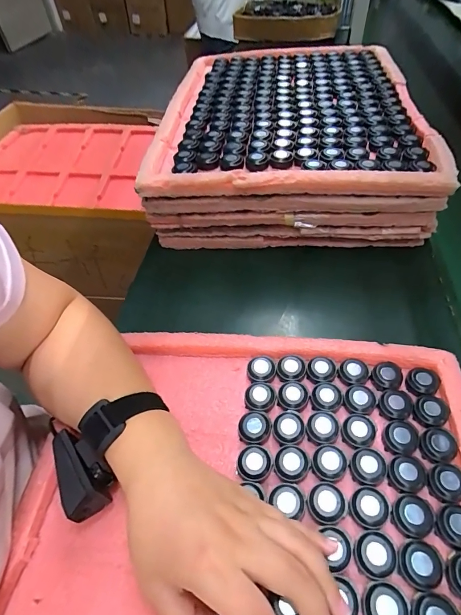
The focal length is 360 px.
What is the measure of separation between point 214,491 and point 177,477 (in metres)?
0.03

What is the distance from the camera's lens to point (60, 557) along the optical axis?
0.917 feet

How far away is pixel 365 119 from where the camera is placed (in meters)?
0.49

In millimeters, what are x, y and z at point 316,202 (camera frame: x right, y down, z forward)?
(105, -127, 426)

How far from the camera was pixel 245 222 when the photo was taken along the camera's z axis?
18.45 inches

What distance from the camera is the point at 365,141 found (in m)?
0.46

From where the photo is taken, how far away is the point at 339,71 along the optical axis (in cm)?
64.1

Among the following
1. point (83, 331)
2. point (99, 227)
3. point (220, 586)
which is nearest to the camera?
point (220, 586)

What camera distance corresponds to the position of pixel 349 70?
2.091ft

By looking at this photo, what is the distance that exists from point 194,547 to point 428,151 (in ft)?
1.60

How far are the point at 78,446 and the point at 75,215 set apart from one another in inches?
21.09

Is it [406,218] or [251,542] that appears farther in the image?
[406,218]

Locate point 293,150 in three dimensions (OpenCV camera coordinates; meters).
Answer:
(0.082, -0.202, 0.455)

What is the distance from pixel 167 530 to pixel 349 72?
2.423 feet

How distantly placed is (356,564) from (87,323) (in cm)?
30.2

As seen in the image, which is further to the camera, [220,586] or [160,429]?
[160,429]

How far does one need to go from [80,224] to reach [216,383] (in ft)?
1.70

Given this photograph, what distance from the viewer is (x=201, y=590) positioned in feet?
0.66

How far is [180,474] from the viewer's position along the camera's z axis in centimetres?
24.6

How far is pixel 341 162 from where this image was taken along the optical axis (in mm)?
426

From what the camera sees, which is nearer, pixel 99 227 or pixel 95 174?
pixel 99 227

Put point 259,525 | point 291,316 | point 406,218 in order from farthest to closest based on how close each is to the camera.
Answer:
point 291,316
point 406,218
point 259,525

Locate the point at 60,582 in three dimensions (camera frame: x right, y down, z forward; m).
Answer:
(-0.125, 0.202, 0.269)
